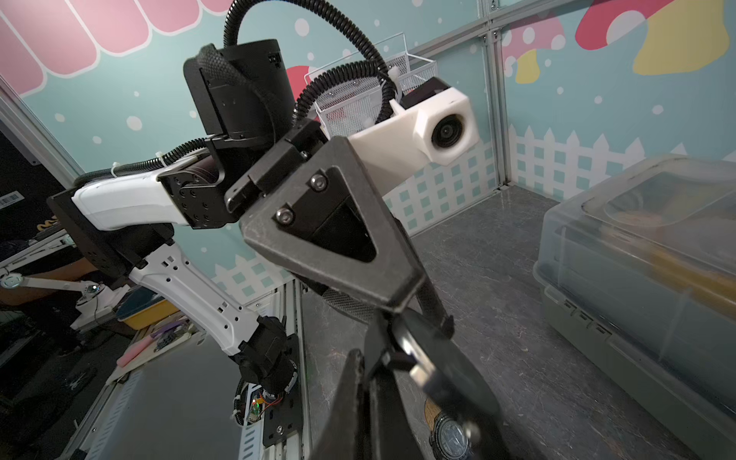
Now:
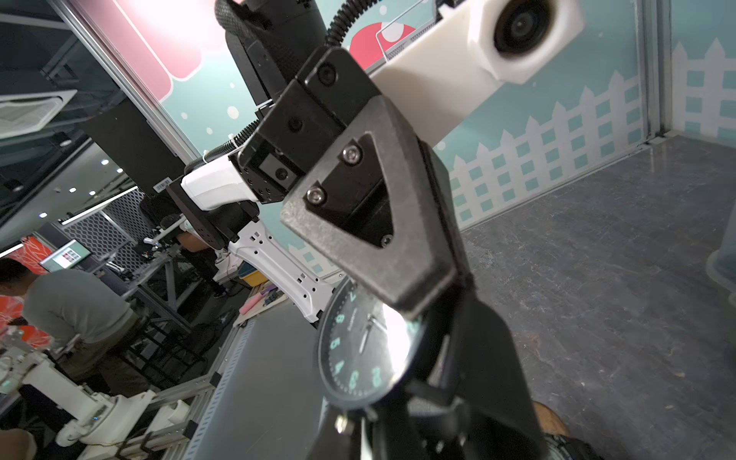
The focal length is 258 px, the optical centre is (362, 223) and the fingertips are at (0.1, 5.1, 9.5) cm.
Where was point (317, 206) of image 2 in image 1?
[285, 226]
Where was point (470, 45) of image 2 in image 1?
[415, 135]
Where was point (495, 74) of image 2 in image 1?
[430, 158]
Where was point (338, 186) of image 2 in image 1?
[305, 209]
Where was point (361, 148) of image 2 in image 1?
[327, 178]
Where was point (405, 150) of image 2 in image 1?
[372, 187]
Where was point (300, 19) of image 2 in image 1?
[272, 76]
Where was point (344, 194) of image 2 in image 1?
[309, 217]
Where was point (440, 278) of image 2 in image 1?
[417, 281]
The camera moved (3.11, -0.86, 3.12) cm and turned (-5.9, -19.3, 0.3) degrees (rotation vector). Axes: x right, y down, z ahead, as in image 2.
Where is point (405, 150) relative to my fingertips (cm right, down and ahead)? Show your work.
Match in image 1: (372, 187)
Lens distortion: small
Corrected for the turn = (372, 187) rotated by (5.9, 19.3, -0.3) degrees = (465, 155)
Parallax in x = 465 - 405 = 60 px
Pixels from centre = 465 - 362 = 103 px
Depth = (focal length × move right - pixels from centre × move ahead) / parallax = (258 × 3.11 - 103 × 3.12) / 60 = (802.38 - 321.36) / 60 = 481.02 / 60 = 8.0 cm
Right of the camera ≈ 1.4 cm
Down from the camera ≈ -2.1 cm
From the fingertips = (right, down, depth) - fingertips = (1.4, -2.1, 8.0) - (0.1, 5.1, 9.5) = (1.3, -7.2, -1.5) cm
If I closed now, would that point be between the fingertips? no
